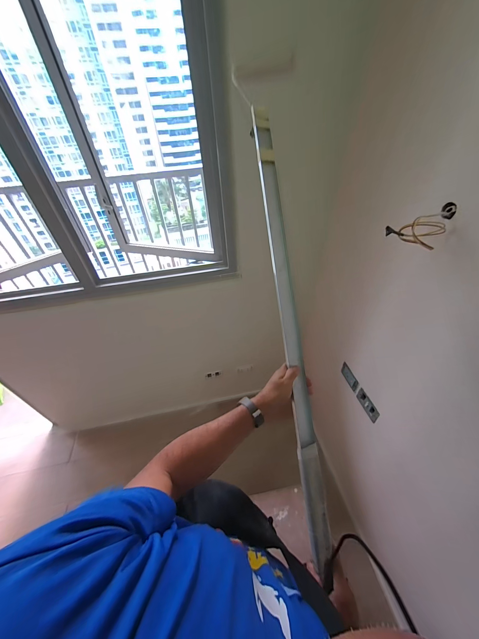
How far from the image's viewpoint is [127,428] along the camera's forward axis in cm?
171.2

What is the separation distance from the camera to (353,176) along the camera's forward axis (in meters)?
0.772

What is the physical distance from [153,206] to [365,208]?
1.773 meters

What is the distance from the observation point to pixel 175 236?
2.141 m

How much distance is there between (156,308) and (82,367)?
0.602 m

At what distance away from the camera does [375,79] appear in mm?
614

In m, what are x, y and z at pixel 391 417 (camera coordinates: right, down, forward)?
(0.506, 0.327, 0.812)

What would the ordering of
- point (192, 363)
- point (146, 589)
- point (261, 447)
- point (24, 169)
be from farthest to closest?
point (192, 363)
point (261, 447)
point (24, 169)
point (146, 589)

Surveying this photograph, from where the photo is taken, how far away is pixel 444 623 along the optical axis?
2.140 ft

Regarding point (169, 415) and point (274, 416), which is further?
point (169, 415)

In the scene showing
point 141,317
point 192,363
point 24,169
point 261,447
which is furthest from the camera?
point 192,363

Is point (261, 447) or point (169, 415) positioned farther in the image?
point (169, 415)

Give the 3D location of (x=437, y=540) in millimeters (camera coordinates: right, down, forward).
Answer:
(546, 609, 673)

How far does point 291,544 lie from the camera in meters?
0.954

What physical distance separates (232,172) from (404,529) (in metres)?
1.307

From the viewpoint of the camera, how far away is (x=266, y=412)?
1092mm

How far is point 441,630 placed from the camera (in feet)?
2.161

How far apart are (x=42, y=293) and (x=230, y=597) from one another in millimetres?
1599

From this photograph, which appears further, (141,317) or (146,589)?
(141,317)

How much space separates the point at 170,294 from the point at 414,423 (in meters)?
1.553

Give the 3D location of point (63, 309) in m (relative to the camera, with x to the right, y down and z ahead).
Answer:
(-1.026, -0.058, 1.418)

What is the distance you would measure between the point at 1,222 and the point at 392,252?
2.845 meters

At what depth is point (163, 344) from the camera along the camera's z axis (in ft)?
6.099
